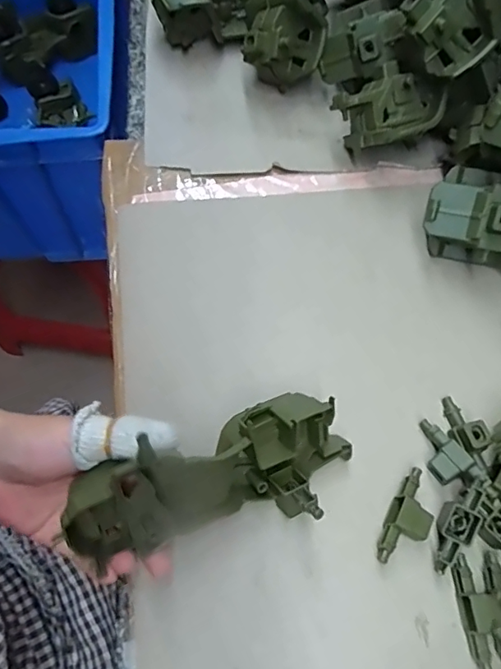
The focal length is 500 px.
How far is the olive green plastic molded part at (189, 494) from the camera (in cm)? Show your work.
Endpoints: (61, 518), (352, 446)
True size ≈ 19.3 cm
Size in pixels = sqrt((352 - 61)^2 + (518 - 446)^2) = 300 px
Depth = focal length * true size / size in pixels = 500 * 19.3 / 300 = 32.2 cm
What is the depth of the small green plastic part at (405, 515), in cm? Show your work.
Endpoints: (420, 468), (384, 564)
True size ≈ 7.0 cm
Size in pixels = sqrt((420 - 384)^2 + (564 - 468)^2) = 103 px
Depth = focal length * true size / size in pixels = 500 * 7.0 / 103 = 34.0 cm
